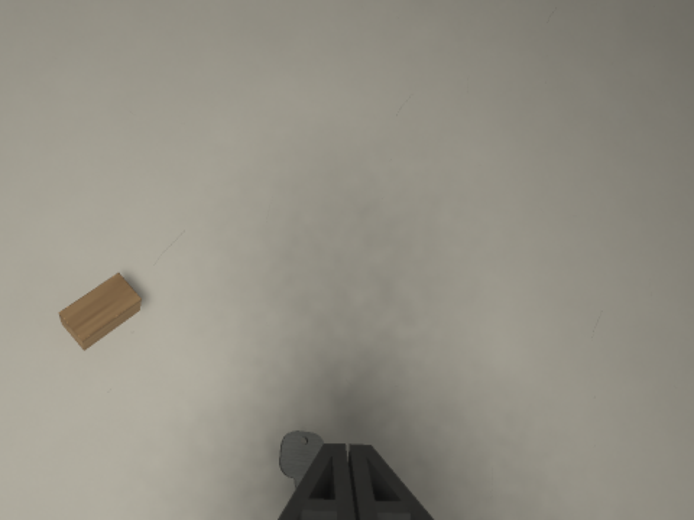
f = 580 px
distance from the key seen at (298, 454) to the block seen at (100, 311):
120 millimetres
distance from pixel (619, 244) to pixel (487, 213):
110 millimetres
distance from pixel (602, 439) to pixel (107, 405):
290 millimetres
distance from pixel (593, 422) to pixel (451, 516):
117 millimetres
